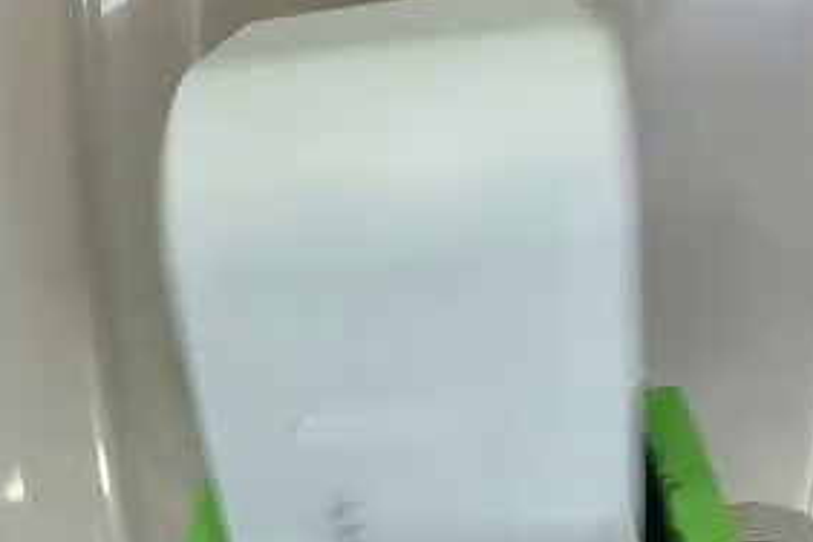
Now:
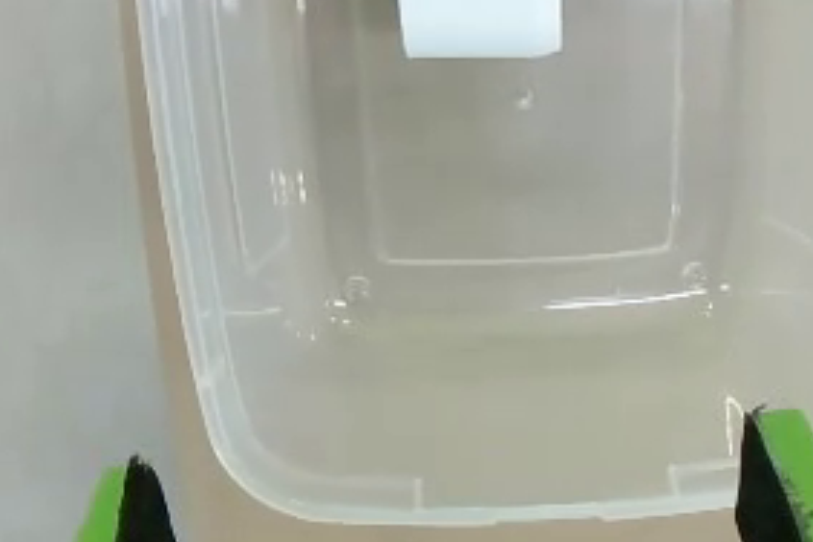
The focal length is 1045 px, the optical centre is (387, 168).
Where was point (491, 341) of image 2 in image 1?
out of view
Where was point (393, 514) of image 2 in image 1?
out of view
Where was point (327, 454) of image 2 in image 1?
out of view
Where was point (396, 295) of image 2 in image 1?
out of view
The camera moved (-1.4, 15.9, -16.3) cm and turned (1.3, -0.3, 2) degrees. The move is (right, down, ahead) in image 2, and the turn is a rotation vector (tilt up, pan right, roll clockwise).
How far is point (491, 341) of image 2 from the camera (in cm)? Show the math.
Match in image 1: out of view, so can't triangulate
Depth by eye ≈ 40.5 cm
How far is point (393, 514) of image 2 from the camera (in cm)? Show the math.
Match in image 1: out of view, so can't triangulate
Depth by eye ≈ 30.9 cm
